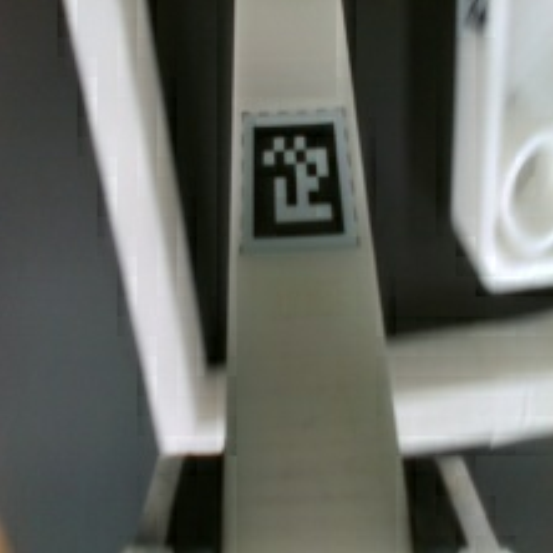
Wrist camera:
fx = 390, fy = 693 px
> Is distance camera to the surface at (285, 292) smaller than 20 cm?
yes
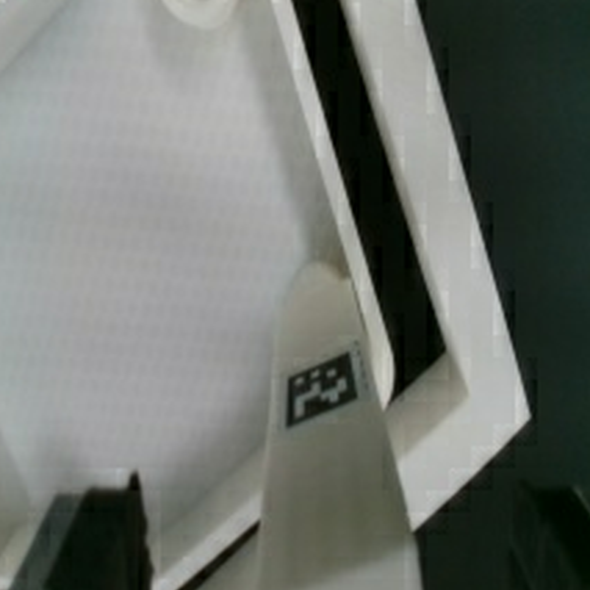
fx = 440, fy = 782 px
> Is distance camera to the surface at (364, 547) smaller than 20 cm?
yes
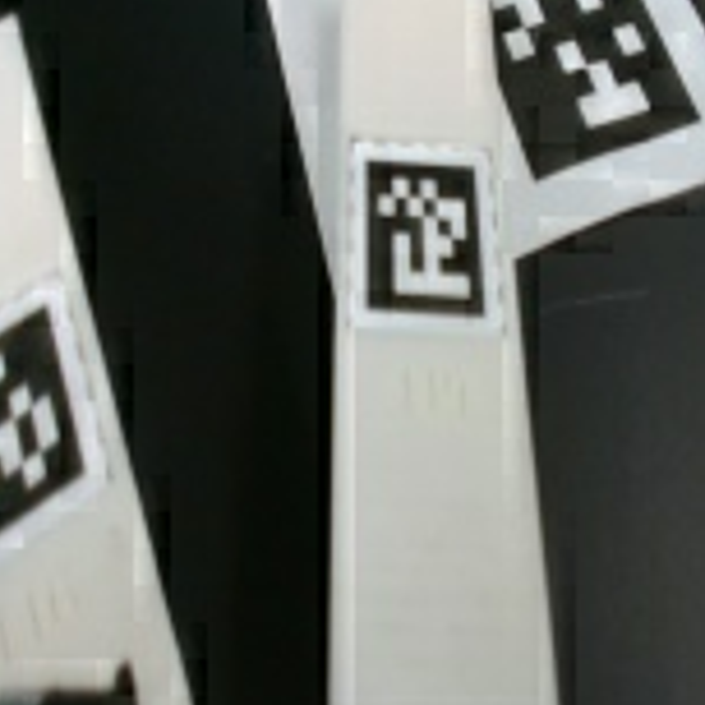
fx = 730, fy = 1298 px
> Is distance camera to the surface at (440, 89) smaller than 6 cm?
no
